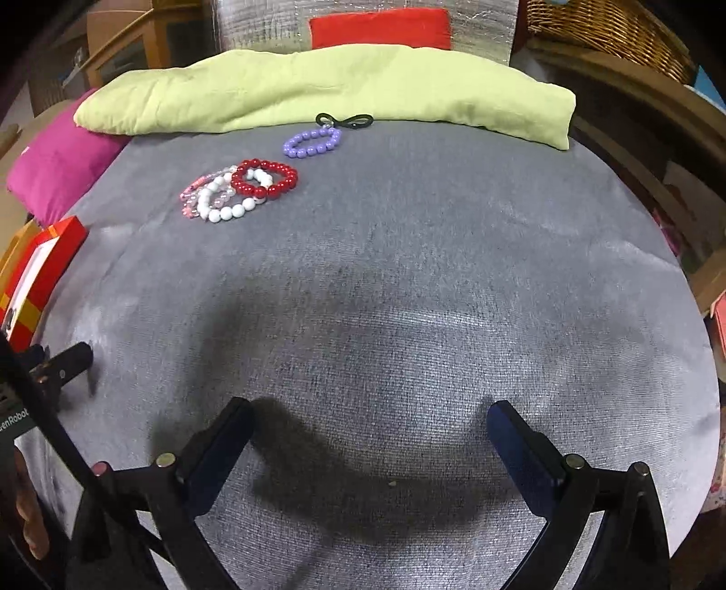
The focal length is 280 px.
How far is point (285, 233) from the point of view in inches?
6.47

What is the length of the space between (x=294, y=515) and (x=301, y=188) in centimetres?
20.7

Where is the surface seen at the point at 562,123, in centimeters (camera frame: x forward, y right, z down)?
(25.2, 28.1, -28.3)

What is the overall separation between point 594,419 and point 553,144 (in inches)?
15.85

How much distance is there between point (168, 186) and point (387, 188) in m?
0.241

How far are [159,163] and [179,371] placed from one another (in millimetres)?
356

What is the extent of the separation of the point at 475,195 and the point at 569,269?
92 mm

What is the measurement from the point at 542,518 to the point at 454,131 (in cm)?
37.5

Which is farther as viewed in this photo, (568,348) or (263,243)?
(263,243)

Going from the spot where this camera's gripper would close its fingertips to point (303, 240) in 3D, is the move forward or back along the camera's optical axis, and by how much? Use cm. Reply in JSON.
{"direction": "forward", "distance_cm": 3.1}

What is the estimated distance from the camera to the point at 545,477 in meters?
0.057

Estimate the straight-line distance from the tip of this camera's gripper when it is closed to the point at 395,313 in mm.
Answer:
42

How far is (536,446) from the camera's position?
69 millimetres

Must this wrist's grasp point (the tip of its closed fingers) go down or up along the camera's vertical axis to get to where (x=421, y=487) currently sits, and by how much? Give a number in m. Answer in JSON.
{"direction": "down", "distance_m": 0.027}

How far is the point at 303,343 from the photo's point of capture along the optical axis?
0.124 meters

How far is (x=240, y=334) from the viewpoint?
0.127m

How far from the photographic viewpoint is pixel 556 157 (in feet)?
0.899

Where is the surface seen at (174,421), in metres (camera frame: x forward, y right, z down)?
(0.102, -0.090, 0.047)

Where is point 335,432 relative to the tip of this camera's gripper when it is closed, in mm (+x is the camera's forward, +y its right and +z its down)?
(-26, -14, 8)

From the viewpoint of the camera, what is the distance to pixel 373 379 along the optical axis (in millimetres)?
115

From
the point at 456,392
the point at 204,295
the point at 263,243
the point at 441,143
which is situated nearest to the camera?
the point at 456,392

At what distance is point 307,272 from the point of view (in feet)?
0.480

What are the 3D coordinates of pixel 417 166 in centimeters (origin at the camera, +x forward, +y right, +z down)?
(21.4, 4.4, -13.3)

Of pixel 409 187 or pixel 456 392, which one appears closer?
pixel 456 392

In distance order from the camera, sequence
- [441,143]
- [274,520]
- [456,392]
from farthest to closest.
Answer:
[441,143]
[456,392]
[274,520]

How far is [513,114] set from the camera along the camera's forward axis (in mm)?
257

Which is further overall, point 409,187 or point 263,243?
point 409,187
